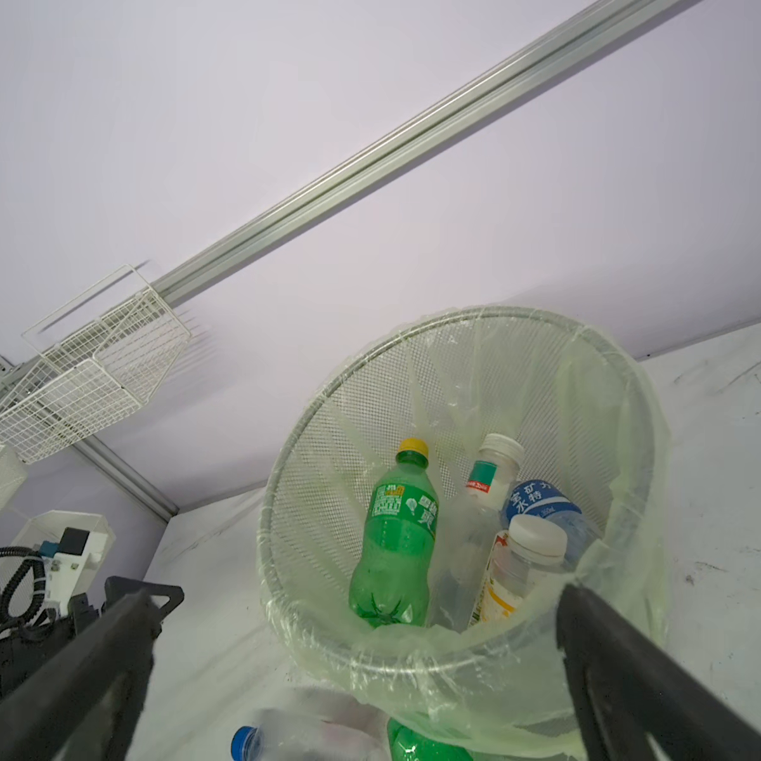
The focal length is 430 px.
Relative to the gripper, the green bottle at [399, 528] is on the right.
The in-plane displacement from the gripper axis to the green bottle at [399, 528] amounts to 38 mm right and 179 mm down.
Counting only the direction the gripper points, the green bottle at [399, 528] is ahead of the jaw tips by 200 mm.
